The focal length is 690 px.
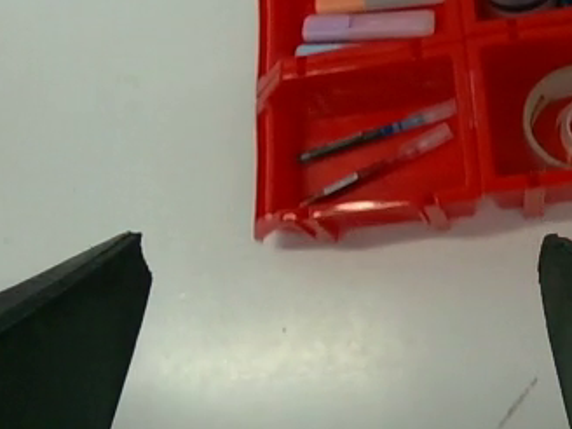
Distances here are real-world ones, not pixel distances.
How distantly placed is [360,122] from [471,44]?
0.127 meters

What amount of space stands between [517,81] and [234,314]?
0.286 m

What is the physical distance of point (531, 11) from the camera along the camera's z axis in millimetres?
492

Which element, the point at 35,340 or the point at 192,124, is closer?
the point at 35,340

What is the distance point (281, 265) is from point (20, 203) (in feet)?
0.878

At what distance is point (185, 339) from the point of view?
57.3 centimetres

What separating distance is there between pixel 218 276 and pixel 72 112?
0.756 ft

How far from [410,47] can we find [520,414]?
10.70 inches

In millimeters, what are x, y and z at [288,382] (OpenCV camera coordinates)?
(3, 127, 536)

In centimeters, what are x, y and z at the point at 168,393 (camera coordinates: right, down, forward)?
(-9.1, 14.0, 56.7)

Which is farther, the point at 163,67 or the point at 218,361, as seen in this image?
the point at 163,67

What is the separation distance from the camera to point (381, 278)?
53.1cm

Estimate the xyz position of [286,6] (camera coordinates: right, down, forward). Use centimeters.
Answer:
(0.1, -18.0, 58.4)

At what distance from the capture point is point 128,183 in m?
0.630

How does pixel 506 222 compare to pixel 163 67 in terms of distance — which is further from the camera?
pixel 163 67

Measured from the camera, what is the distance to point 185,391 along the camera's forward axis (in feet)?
1.843

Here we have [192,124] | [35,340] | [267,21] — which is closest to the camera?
[35,340]

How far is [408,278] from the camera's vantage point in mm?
524

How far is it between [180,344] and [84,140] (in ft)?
0.719

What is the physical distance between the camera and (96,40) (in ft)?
2.252

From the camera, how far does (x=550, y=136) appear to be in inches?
19.68

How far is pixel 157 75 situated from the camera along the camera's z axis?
651mm

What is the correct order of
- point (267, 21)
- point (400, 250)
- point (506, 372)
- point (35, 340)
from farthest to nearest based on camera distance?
point (267, 21) > point (400, 250) > point (506, 372) > point (35, 340)
